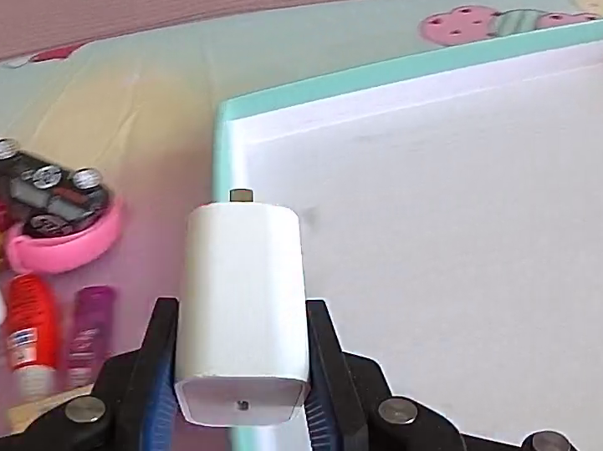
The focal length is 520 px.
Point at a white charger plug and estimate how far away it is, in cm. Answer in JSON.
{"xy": [241, 297], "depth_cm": 10.1}
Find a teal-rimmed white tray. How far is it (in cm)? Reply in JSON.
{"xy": [225, 125], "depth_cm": 25.1}
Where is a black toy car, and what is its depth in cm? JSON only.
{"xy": [41, 177], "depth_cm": 23.0}
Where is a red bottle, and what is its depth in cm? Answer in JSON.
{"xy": [33, 325], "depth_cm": 21.7}
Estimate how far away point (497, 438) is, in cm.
14.6
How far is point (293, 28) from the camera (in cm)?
35.2
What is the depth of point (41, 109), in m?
0.36
